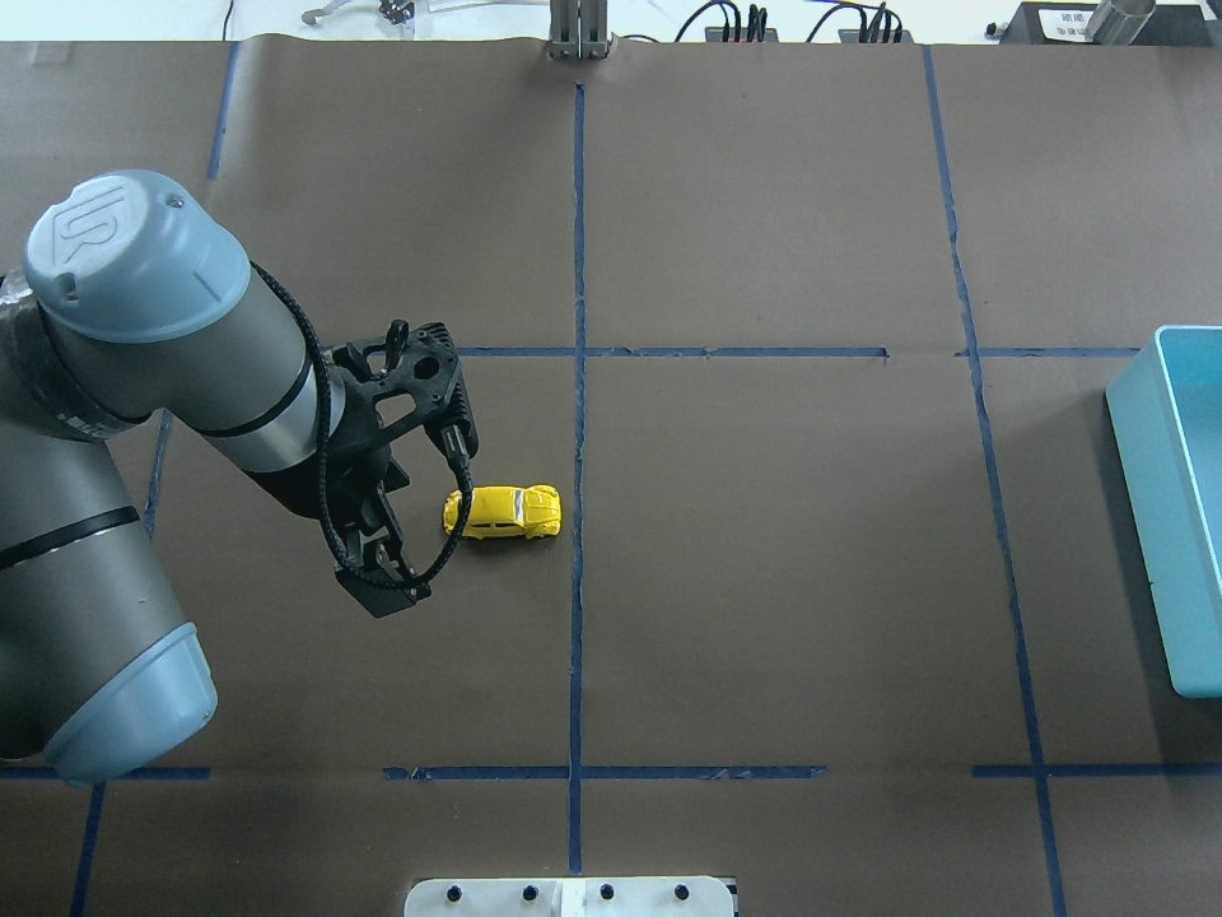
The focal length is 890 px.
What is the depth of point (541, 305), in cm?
92.1
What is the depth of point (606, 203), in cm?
96.6
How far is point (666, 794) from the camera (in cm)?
75.0
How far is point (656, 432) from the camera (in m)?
0.868
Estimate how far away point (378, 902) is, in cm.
71.7
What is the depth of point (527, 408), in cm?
87.4
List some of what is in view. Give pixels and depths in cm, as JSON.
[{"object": "black cables on power strip", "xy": [887, 28], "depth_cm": 112.9}]
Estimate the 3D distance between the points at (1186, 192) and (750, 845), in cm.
83.8
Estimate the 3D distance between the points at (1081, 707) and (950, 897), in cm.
20.5
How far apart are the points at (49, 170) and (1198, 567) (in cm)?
120.0
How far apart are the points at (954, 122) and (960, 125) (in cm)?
0.8
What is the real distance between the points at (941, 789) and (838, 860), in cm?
10.8
